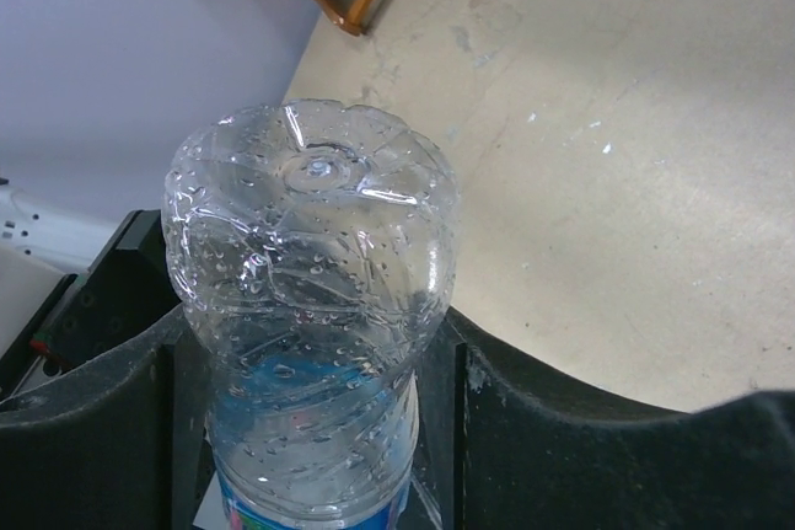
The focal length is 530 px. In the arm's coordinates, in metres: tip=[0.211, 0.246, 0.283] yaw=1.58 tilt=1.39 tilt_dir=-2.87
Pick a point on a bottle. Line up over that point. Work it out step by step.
Bottle: at (309, 203)
Going straight down, the gripper lands at: (714, 364)
Error right in the picture ≈ 0.035 m (measured parallel to the ground, though from here the point appears left of the landing spot)
Error up in the picture ≈ 0.010 m
Picture right, in the arm's axes = (cos(yaw), sin(yaw)) = (cos(1.58), sin(1.58)) = (-0.009, 1.000)
Picture up, in the arm's axes = (-sin(yaw), cos(yaw)) = (-1.000, -0.009)
Move = error right * picture right + error up * picture up = 0.035 * (-0.009, 1.000) + 0.010 * (-1.000, -0.009) = (-0.010, 0.035) m
Target = tip + move = (0.211, 0.246) + (-0.010, 0.035) = (0.201, 0.281) m
Distance to move = sqrt((-0.010)^2 + 0.035^2) = 0.036 m
Already lined up (within 0.02 m)? 0.036 >= 0.02, so no
